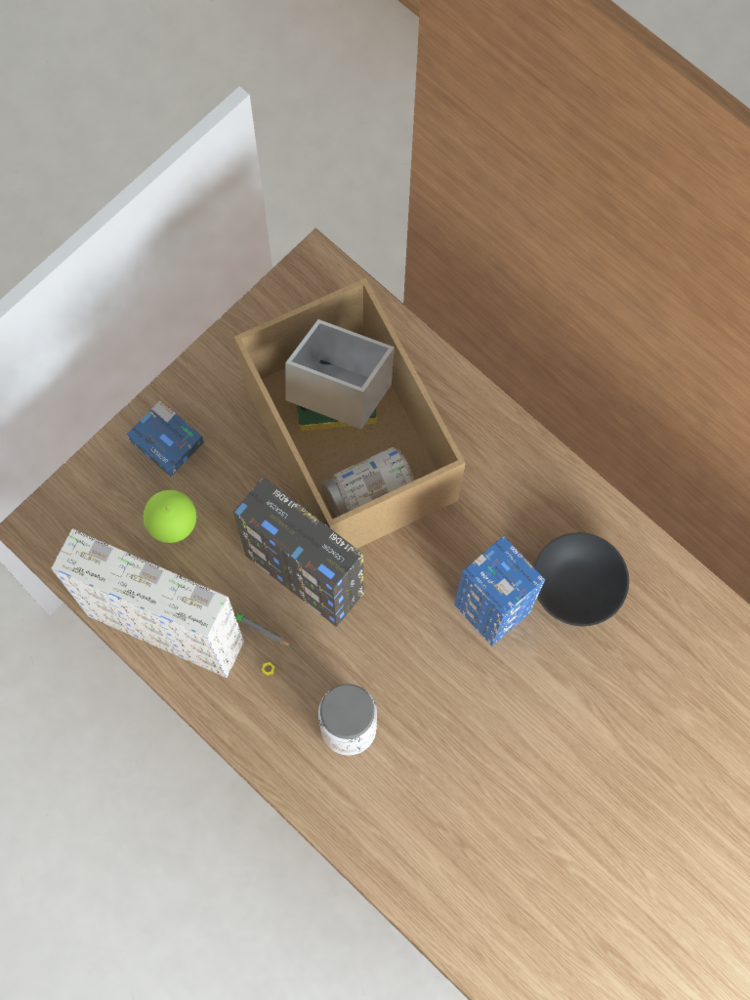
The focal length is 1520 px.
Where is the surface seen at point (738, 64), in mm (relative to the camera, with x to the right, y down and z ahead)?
(820, -981, 3438)

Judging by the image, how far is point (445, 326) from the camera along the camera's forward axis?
9.544ft

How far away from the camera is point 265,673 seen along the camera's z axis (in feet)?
6.89

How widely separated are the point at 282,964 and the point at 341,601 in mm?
1116

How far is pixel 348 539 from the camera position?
82.58 inches

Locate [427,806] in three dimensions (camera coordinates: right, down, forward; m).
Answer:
(0.071, 0.413, 2.057)

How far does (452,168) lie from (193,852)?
138.9cm

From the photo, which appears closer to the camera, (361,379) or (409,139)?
(361,379)

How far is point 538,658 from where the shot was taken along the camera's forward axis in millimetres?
2118

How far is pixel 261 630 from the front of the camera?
211.9cm

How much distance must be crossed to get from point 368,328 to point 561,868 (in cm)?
80.2

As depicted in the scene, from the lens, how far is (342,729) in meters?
1.94

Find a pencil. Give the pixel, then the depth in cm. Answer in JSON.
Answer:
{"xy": [262, 630], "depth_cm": 211.9}

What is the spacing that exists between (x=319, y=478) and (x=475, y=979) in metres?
0.72

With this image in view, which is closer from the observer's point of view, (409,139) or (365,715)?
(365,715)

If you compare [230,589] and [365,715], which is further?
[230,589]

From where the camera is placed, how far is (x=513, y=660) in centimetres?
211.7

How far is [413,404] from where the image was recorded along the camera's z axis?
2.14m

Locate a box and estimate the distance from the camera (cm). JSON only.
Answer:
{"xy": [149, 603], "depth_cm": 186.7}
